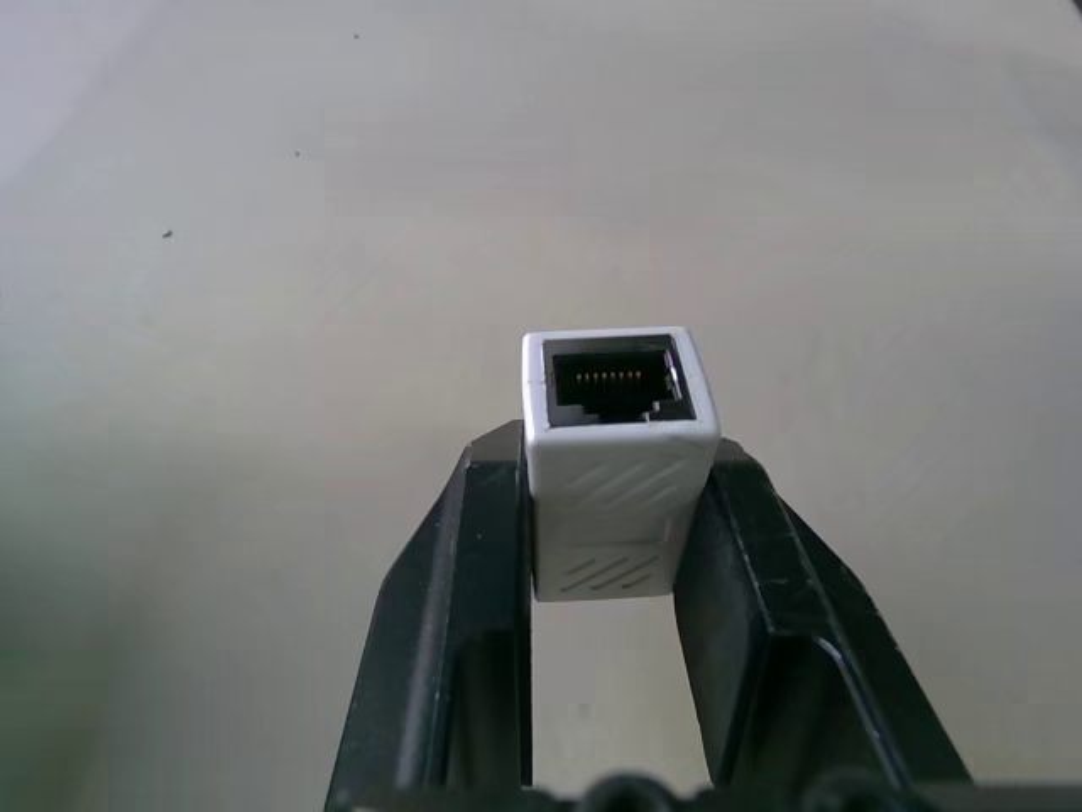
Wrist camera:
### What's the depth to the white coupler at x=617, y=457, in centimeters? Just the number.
7.3

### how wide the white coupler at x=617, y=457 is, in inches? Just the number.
0.8

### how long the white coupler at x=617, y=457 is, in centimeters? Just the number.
3.6

